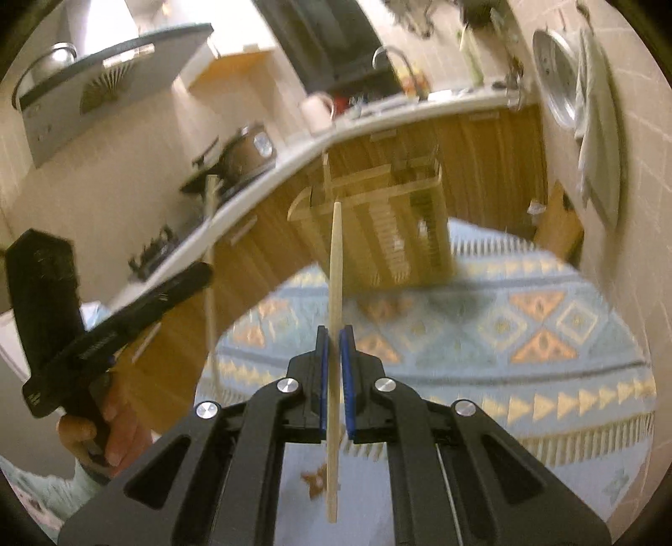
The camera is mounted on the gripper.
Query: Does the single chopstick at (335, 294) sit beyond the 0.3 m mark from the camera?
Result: no
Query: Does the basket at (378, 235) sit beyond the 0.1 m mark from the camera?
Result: yes
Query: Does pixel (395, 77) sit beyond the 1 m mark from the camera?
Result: yes
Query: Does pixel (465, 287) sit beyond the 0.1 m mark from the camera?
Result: yes
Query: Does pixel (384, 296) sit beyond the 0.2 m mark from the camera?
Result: yes
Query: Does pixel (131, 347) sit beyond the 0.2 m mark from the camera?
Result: yes
